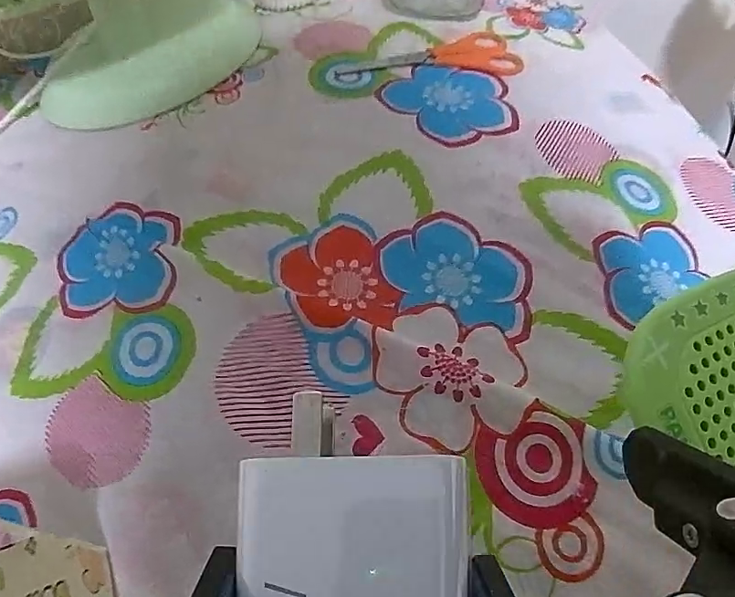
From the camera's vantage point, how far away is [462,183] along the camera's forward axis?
0.983 feet

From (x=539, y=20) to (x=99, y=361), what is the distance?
0.404m

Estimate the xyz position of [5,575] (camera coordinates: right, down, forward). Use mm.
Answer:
(-104, 74, 121)

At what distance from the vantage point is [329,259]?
0.273 m

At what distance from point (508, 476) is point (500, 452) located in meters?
0.010

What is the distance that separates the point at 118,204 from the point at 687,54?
786 millimetres

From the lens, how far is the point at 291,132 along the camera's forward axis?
0.325m

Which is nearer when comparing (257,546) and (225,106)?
(257,546)

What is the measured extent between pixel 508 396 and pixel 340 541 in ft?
0.500

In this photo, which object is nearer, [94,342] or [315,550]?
[315,550]

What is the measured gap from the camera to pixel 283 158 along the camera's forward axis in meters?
0.313

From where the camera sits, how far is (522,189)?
0.977 feet

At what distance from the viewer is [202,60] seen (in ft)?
1.167

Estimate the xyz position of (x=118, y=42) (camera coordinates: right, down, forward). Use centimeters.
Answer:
(-17.3, -19.4, 34.8)

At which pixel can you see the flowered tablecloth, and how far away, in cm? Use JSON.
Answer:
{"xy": [199, 220], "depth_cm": 29.1}

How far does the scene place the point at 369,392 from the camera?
236 millimetres

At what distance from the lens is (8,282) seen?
27.7 centimetres

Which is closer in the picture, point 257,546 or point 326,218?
point 257,546
